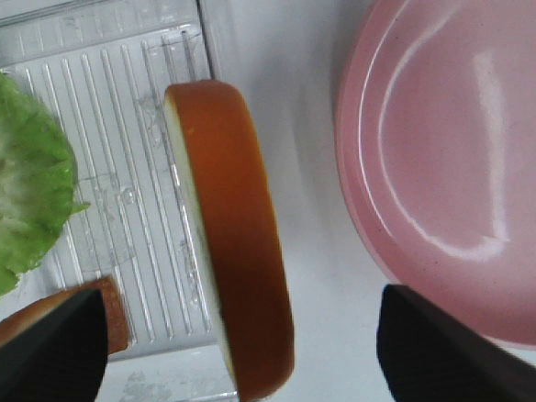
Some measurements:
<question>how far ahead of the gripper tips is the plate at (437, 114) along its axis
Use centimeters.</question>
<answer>Around 13 centimeters forward.</answer>
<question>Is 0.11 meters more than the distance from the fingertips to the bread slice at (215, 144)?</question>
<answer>Yes</answer>
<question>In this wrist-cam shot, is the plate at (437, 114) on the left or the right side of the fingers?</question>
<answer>Right, that's it.</answer>
